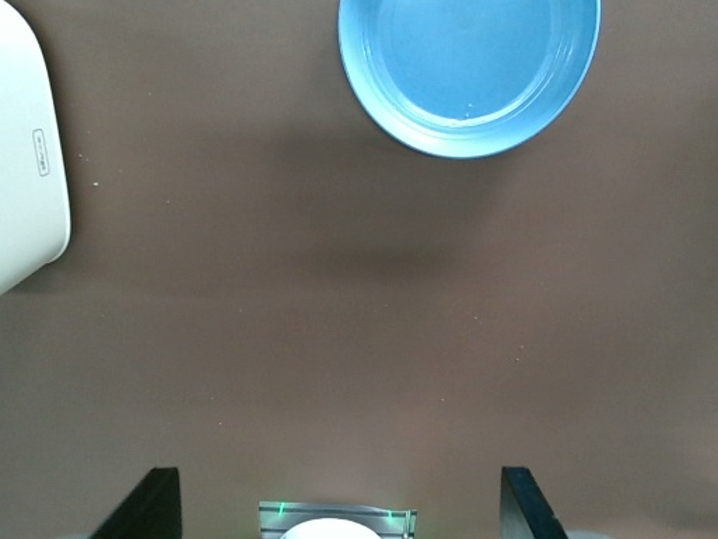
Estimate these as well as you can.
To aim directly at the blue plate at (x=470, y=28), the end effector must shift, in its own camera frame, up.
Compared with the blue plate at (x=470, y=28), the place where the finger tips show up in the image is lower.
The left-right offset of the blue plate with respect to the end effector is 3.3 inches to the right.
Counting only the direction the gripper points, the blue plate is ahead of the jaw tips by 11.2 inches.
